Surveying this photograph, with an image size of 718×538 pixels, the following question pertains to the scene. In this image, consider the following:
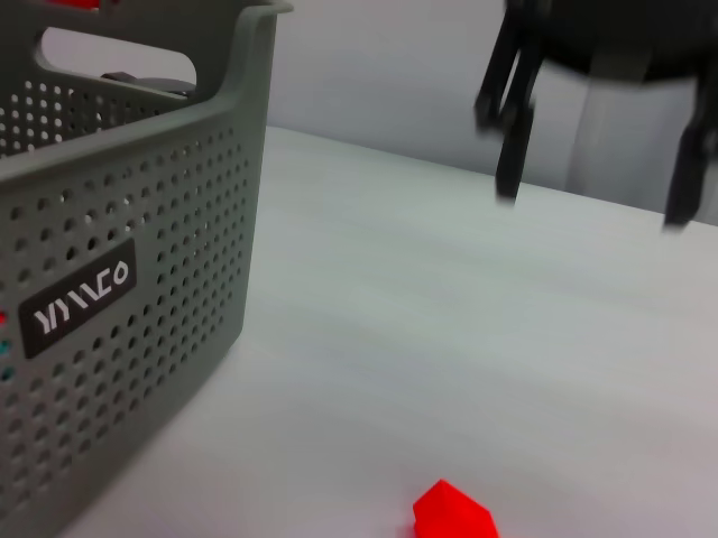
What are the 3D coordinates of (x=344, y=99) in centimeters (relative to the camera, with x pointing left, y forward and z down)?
(0.8, 87.2, -22.3)

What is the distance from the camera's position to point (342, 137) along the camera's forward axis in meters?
0.894

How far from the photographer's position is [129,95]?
16.46 inches

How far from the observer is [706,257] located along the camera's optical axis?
25.93 inches

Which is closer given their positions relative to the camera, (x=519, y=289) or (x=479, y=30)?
(x=519, y=289)

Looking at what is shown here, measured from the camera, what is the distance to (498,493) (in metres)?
0.327

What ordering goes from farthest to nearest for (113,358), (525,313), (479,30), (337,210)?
(479,30) > (337,210) > (525,313) > (113,358)

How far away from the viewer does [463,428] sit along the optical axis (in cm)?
36.9

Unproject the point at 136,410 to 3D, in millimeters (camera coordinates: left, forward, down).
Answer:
(92, 294, 59)

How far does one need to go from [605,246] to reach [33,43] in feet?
1.658

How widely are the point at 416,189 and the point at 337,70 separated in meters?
0.224

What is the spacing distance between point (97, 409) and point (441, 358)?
0.742ft

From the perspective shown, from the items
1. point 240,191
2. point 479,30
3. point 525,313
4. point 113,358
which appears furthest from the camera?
point 479,30

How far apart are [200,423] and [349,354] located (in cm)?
11.0

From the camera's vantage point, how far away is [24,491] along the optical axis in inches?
9.35

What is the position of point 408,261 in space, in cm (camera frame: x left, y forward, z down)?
(-4.7, 56.0, -1.0)

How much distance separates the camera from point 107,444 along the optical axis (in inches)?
10.98

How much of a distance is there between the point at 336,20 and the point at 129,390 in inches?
26.07

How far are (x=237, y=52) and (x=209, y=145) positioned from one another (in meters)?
0.042

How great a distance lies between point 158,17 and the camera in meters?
0.391

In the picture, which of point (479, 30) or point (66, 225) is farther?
point (479, 30)

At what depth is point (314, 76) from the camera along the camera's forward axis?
87.1 cm

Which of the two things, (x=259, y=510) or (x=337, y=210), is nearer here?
(x=259, y=510)
